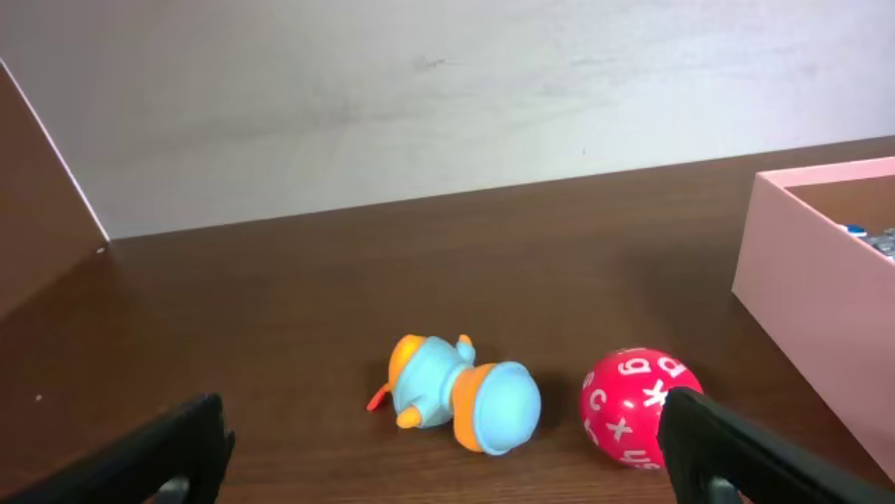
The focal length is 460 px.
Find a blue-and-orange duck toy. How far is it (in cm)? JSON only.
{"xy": [485, 396], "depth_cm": 25.3}
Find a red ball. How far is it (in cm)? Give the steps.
Location: (632, 378)
Opposite edges: (608, 453), (660, 351)
Apparent span = sqrt((660 - 608)^2 + (453 - 351)^2) = 114 px
Real span ≈ 6.2 cm
Distance = focal length * real span / apparent span = 460 * 6.2 / 114 = 25.0 cm
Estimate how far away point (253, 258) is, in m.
0.55
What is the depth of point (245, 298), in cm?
46.9
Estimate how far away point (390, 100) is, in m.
0.57
